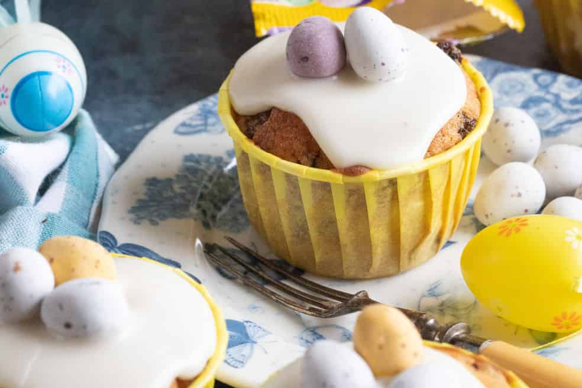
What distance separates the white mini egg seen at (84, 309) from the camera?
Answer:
It's about 503 mm away.
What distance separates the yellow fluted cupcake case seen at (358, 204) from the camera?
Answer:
It's about 574 mm away.
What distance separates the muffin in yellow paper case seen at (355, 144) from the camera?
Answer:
It's about 565 mm away.
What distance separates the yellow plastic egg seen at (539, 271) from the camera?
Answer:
It's about 562 mm away.
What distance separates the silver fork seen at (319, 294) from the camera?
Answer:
It's about 581 mm away.
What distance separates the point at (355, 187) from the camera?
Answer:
It's about 570 mm away.
